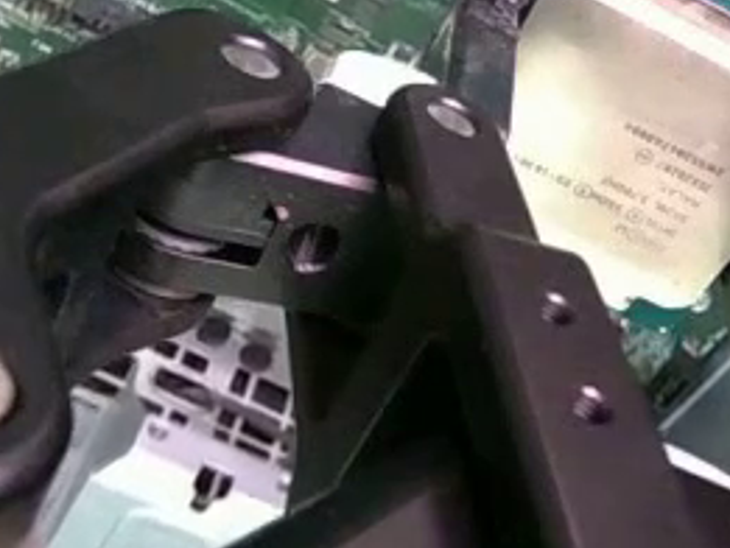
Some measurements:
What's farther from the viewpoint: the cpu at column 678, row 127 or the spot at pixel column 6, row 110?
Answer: It's the cpu at column 678, row 127.
